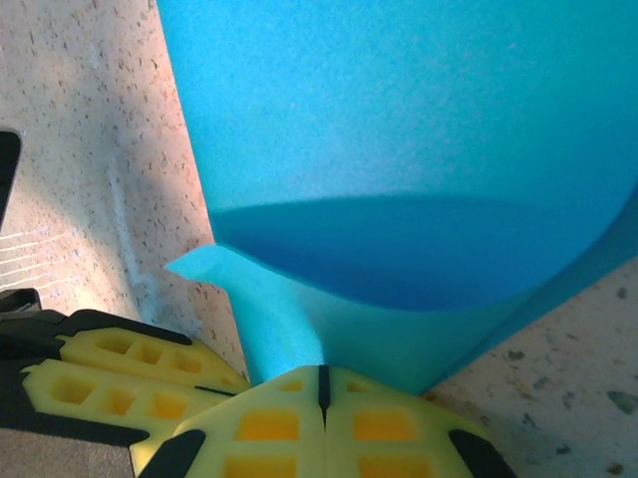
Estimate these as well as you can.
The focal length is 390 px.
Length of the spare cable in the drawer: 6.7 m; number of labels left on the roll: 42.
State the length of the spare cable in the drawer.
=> 6.7 m
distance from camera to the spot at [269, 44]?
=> ~0.078 meters
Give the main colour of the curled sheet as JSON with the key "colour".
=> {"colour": "blue"}
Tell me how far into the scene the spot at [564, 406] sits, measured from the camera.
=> ~0.060 meters
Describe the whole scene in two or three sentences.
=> A bright blue sheet, curled over near its lower end, lies on a pale speckled surface. Yellow and black gripper fingers reach in from the bottom of the view, close to the curled part. Part of a dark object shows at the left edge, and light and shadow fall across the surface.
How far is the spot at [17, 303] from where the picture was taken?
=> ~0.145 meters
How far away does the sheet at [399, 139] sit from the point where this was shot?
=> ~0.065 meters
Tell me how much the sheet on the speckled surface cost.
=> I can't tell its price from a photo.
